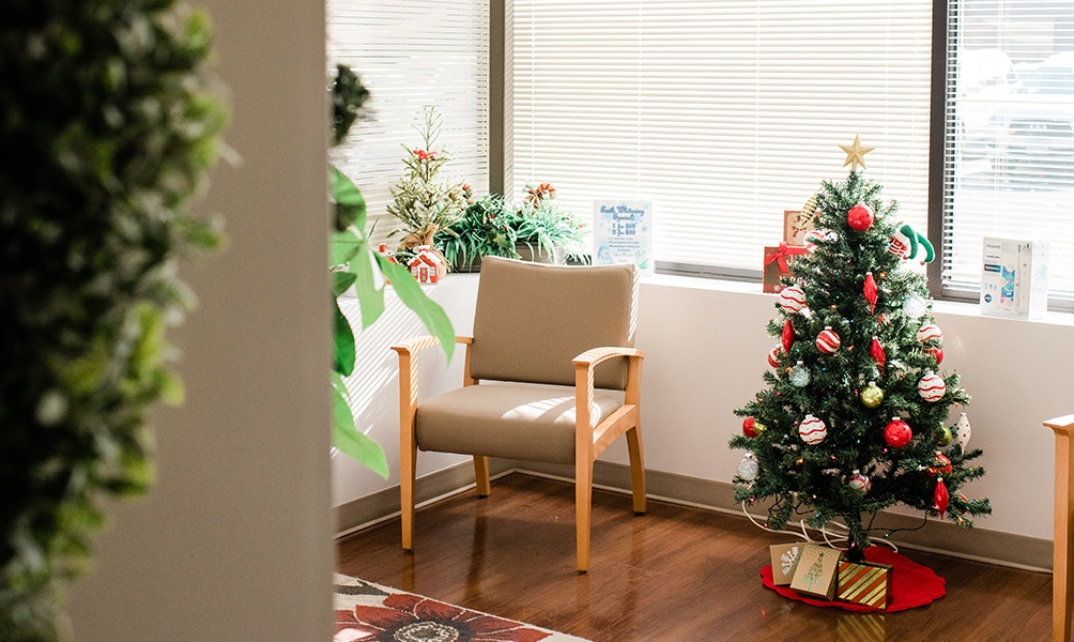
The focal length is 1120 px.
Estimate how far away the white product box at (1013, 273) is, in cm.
377.1
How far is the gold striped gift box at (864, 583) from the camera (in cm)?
351.2
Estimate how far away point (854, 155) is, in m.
3.822
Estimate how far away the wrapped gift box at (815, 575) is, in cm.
357.6
